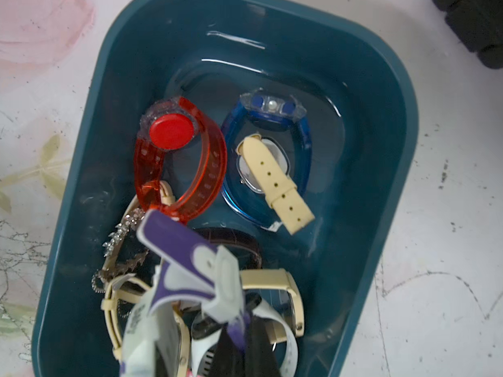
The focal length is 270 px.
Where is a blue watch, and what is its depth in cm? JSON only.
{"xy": [276, 114], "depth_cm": 16.3}
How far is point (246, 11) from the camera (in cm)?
14.4
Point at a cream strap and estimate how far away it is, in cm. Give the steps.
Pixel: (281, 195)
Edge pixels: (244, 138), (303, 227)
Size in pixels = √((303 − 244)² + (227 − 138)²) = 107 px
Actual size ≈ 5.5 cm
Distance from the camera = focal length × actual size / size in pixels = 270 × 5.5 / 107 = 13.9 cm
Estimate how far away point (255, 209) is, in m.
0.197
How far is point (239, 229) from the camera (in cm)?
20.4
